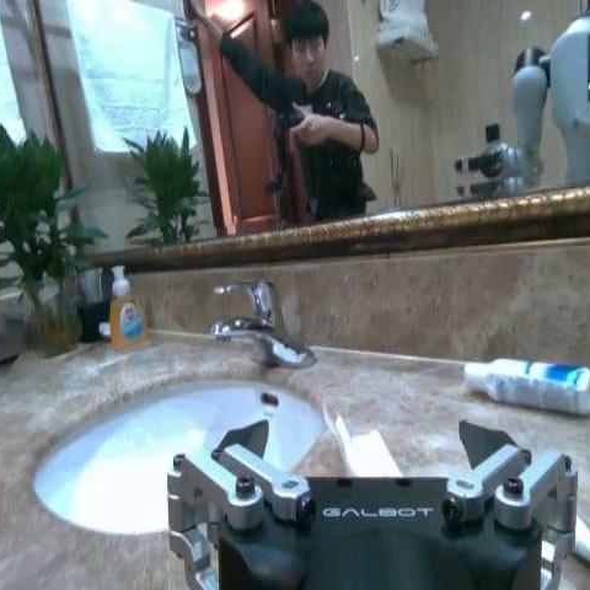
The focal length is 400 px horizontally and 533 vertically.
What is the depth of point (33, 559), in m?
0.360
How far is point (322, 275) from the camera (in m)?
0.740
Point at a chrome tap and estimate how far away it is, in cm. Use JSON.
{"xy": [275, 349], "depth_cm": 70.8}
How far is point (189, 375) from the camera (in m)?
0.775
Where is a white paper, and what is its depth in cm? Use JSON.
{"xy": [125, 43], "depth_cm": 149.2}
